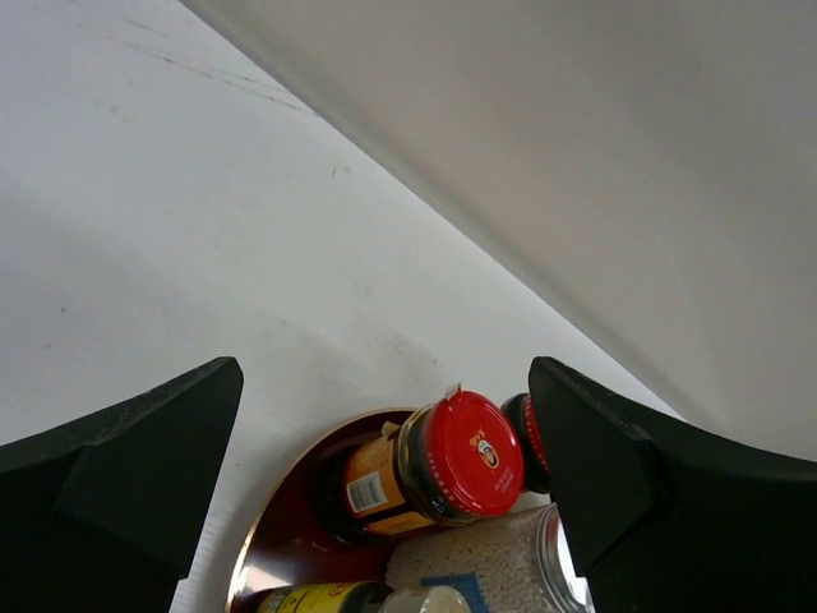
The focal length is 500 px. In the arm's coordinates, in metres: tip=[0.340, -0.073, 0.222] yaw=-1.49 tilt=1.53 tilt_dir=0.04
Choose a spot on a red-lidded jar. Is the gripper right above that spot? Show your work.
Red-lidded jar: pixel (517, 408)
Spot straight below the gripper: (165, 513)
Offset right in the picture ≈ 0.164 m
Offset up in the picture ≈ 0.065 m
Picture right, in the arm's axes = (cos(yaw), sin(yaw)) = (cos(-1.49), sin(-1.49)) = (0.081, -0.997)
Picture up, in the arm's axes = (-sin(yaw), cos(yaw)) = (0.997, 0.081)
Move = offset right × picture right + offset up × picture up = 0.164 × (0.081, -0.997) + 0.065 × (0.997, 0.081) = (0.078, -0.158) m
Goal = tip + move = (0.340, -0.073) + (0.078, -0.158) = (0.418, -0.231) m
Distance to move = √(0.078² + (-0.158)²) = 0.176 m
Lined up (within 0.02 m)? 0.176 ≥ 0.02, so no
